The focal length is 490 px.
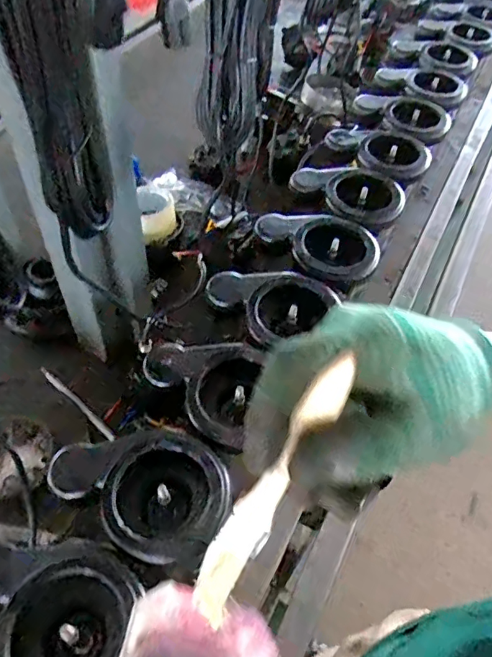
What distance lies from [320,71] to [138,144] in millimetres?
545

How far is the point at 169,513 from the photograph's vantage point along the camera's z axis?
17.43 inches

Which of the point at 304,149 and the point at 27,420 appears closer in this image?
the point at 27,420

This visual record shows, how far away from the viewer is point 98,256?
590 mm

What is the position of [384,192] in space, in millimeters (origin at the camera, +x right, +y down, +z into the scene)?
(205, -200, 723)

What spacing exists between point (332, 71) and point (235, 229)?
0.61 m

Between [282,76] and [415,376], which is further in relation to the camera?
[282,76]

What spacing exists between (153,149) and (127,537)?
70.4 cm

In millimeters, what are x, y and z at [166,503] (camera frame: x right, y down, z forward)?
(-72, 159, 446)

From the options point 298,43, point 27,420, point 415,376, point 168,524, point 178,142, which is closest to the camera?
point 415,376

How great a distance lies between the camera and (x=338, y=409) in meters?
0.21

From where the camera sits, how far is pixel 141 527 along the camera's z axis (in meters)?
0.43

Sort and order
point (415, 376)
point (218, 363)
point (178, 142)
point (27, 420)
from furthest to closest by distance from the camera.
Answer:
point (178, 142), point (27, 420), point (218, 363), point (415, 376)

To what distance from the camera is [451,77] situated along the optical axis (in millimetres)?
902

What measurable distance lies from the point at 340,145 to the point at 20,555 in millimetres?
714

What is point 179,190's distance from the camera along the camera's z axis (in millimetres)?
892

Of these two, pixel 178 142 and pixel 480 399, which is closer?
pixel 480 399

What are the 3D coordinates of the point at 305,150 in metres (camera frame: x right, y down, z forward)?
(0.110, -0.330, 0.909)

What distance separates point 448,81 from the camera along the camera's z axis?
88.7cm

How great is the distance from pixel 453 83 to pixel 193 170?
49.5cm

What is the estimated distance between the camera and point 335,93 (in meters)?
1.10

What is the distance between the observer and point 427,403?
8.32 inches

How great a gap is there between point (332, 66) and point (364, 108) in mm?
353
